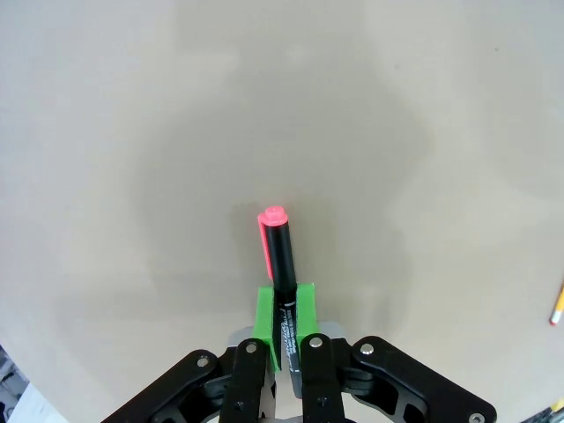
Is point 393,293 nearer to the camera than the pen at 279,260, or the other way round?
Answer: pen at 279,260
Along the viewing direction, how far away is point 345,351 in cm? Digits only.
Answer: 10.5
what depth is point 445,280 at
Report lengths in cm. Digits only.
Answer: 16.6
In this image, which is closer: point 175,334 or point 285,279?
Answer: point 285,279
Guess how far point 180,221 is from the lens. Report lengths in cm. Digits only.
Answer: 15.0
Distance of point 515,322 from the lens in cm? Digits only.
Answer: 18.7
